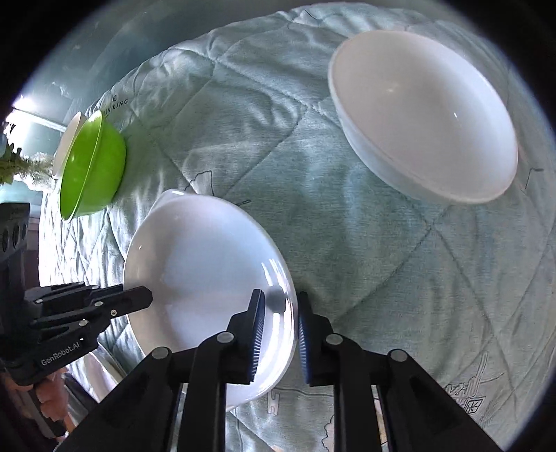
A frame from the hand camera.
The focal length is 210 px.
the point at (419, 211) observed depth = 4 inches
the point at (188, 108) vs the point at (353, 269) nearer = the point at (353, 269)
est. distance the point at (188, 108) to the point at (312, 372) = 9 inches
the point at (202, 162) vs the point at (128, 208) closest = the point at (202, 162)
